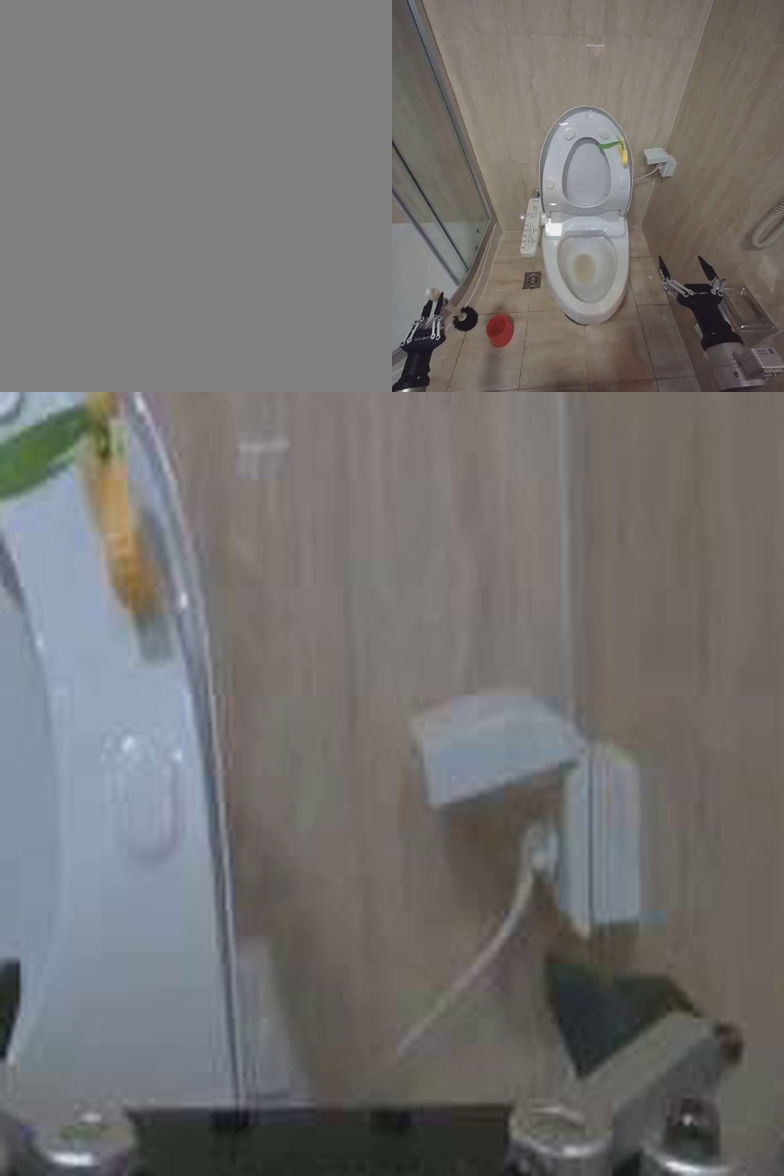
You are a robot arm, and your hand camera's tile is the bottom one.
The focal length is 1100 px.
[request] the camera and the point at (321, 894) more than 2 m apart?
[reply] No.
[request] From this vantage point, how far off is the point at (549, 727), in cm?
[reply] Roughly 85.6 cm.
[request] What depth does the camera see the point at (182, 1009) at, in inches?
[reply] Roughly 22.5 in.
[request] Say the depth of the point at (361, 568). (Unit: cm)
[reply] Roughly 94.3 cm.
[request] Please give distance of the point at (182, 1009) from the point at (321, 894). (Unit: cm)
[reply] Roughly 39.8 cm.
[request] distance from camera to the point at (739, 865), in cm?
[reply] Roughly 69.0 cm.
